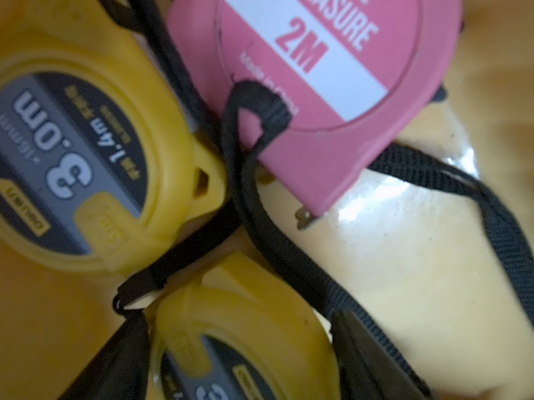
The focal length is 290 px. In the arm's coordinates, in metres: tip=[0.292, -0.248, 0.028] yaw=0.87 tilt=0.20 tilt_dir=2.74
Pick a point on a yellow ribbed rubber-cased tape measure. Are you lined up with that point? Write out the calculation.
Yellow ribbed rubber-cased tape measure: pixel (90, 171)
Going straight down, the gripper lands at: (238, 329)
Error right in the image ~ -0.031 m
Error up in the image ~ 0.056 m
Image right, in the arm's axes = (cos(yaw), sin(yaw)) = (cos(0.87), sin(0.87)) = (0.645, 0.764)
Image up, in the arm's axes = (-sin(yaw), cos(yaw)) = (-0.764, 0.645)
Move = error right * image right + error up * image up = -0.031 * (0.645, 0.764) + 0.056 * (-0.764, 0.645) = (-0.063, 0.012) m
New position = tip + move = (0.292, -0.248) + (-0.063, 0.012) = (0.229, -0.236) m
Distance to move = sqrt((-0.063)**2 + 0.012**2) = 0.064 m
Lined up (within 0.02 m)? 0.064 >= 0.02, so no
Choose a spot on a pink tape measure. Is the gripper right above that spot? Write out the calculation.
Pink tape measure: pixel (317, 8)
Going straight down, the gripper lands at: (238, 329)
Error right in the image ~ 0.017 m
Error up in the image ~ 0.088 m
Image right, in the arm's axes = (cos(yaw), sin(yaw)) = (cos(0.87), sin(0.87)) = (0.645, 0.764)
Image up, in the arm's axes = (-sin(yaw), cos(yaw)) = (-0.764, 0.645)
Move = error right * image right + error up * image up = 0.017 * (0.645, 0.764) + 0.088 * (-0.764, 0.645) = (-0.056, 0.070) m
New position = tip + move = (0.292, -0.248) + (-0.056, 0.070) = (0.236, -0.178) m
Distance to move = sqrt((-0.056)**2 + 0.070**2) = 0.090 m
Lined up (within 0.02 m)? 0.090 >= 0.02, so no
